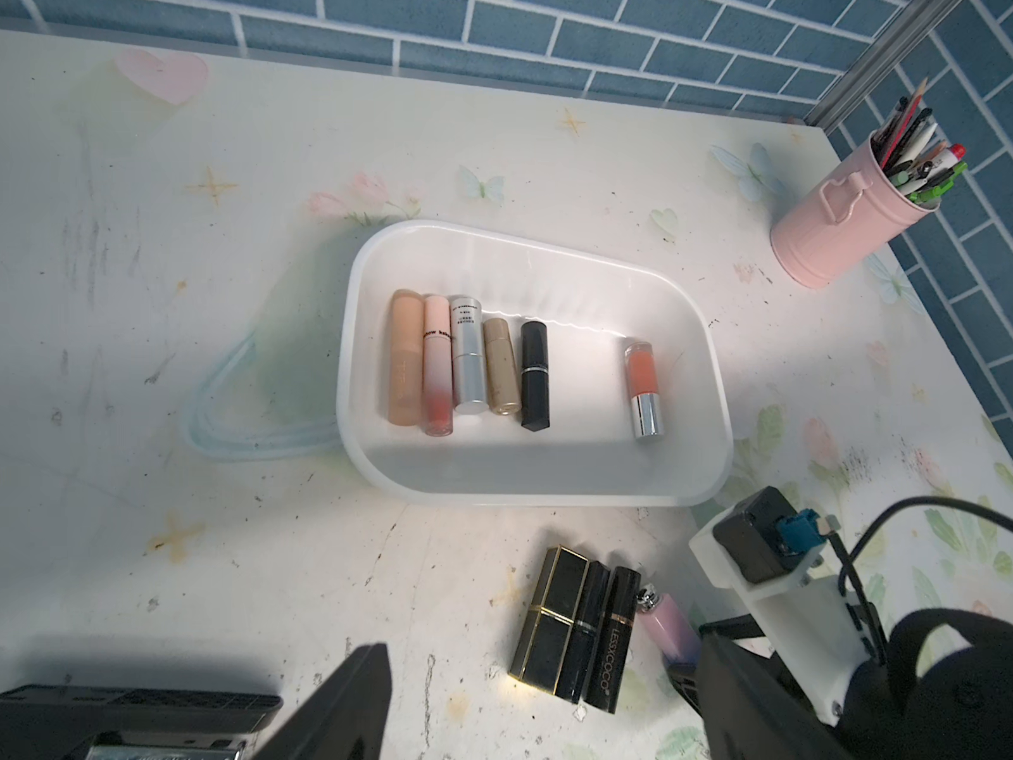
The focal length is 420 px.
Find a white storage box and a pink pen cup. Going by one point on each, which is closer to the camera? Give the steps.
White storage box: at (601, 302), depth ≈ 33.8 cm
Pink pen cup: at (854, 212), depth ≈ 41.6 cm
Comparison: 33.8 < 41.6
Answer: white storage box
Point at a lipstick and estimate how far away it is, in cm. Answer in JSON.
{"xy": [626, 579], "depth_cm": 28.5}
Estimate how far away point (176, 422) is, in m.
0.239
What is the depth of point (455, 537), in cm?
27.0
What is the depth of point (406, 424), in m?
0.275
